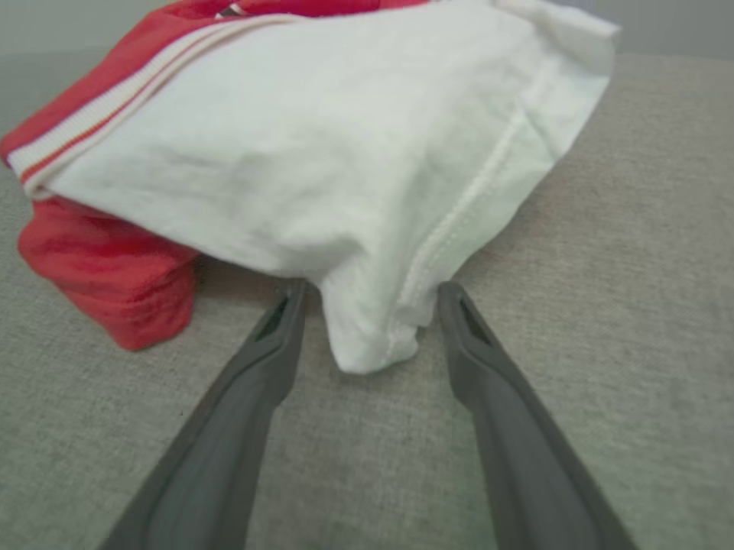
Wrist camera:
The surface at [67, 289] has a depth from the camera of 11 cm.
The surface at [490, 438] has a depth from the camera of 7 cm.
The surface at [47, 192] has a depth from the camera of 9 cm.
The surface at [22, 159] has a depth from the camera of 9 cm.
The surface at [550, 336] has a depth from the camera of 10 cm.
